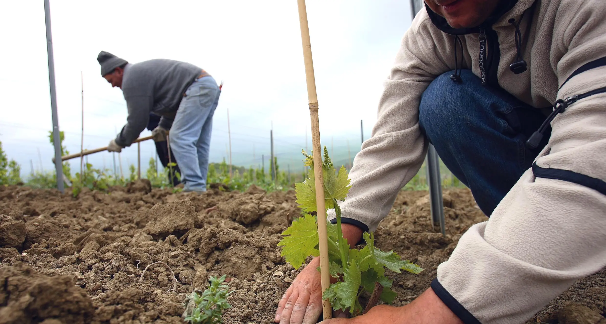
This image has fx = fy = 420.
the gray fleece sweatshirt at x=153, y=93 how wide
[a] 1.07m [b] 0.28m [c] 0.14m [d] 0.55m
[d] 0.55m

Along whichever side is longest, how long is the light blue jeans at x=195, y=132?
[a] 0.32m [b] 0.19m [c] 0.93m [d] 0.54m
[c] 0.93m

How long do you think the gray fleece sweatshirt at x=153, y=93 is?
[a] 0.54m [b] 0.34m [c] 0.84m
[c] 0.84m

camera to the gray fleece sweatshirt at x=153, y=93 distance pls
[a] 1.97m [b] 3.46m
[b] 3.46m

